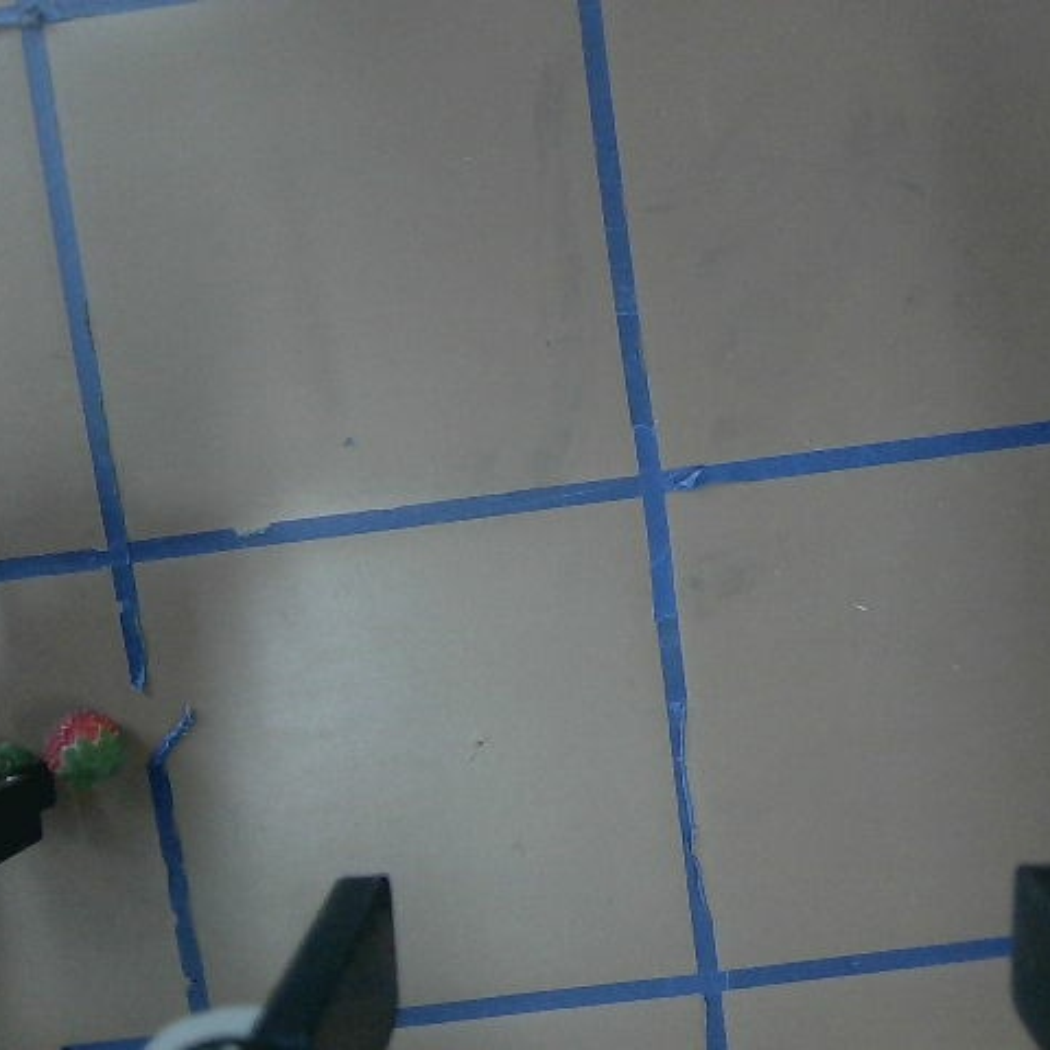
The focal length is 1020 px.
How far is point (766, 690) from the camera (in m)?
0.46
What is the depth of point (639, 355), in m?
0.45
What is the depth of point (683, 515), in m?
0.45
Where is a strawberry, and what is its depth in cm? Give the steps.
Position in the image: (84, 753)
Endpoints: (55, 728), (117, 769)
Size in the image = √((117 - 55)² + (769 - 728)²) = 74 px
Physical size ≈ 3.1 cm
Depth = focal length · physical size / size in the image = 1020 · 3.1 / 74 = 42.7 cm
